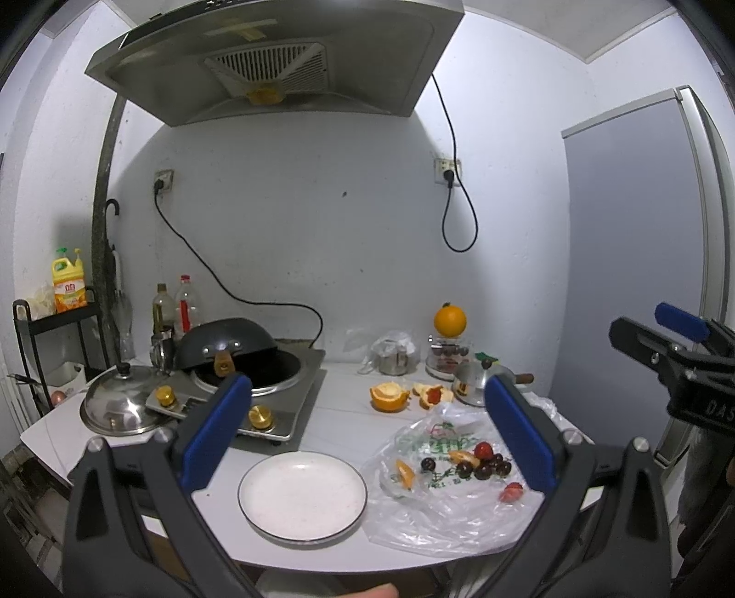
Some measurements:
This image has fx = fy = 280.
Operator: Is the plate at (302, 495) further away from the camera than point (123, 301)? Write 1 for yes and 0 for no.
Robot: 0
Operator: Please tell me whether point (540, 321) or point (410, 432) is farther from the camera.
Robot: point (540, 321)
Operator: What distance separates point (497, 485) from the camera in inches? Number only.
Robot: 13.8
